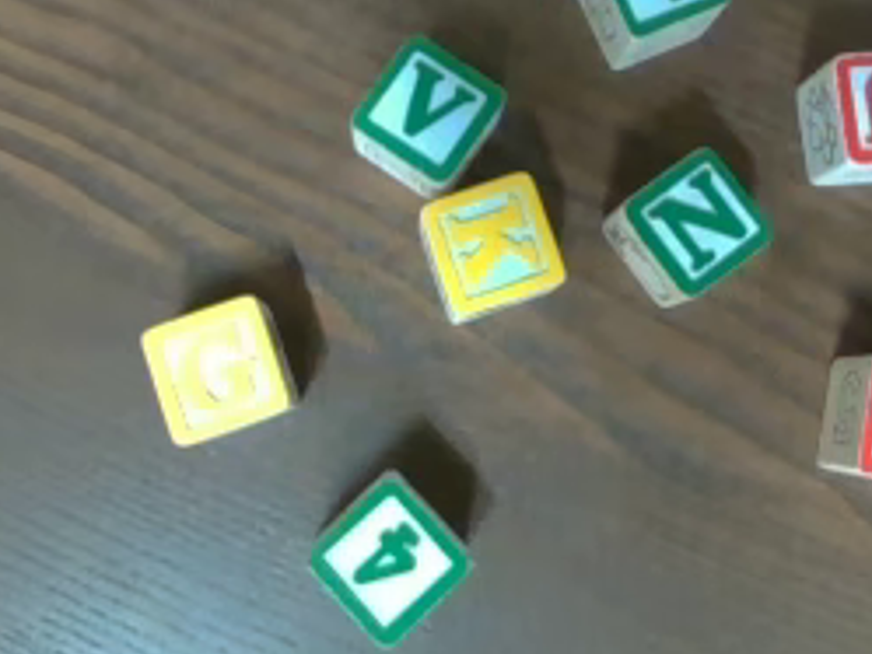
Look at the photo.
If the plain-looking yellow block at column 208, row 351 were knocked straight sideways toward the closer of the photo's left and right edges, which edge would it head for, left or right?
Left.
Which half of the picture (left or right) would you mask so that the plain-looking yellow block at column 208, row 351 disappears?
Left.
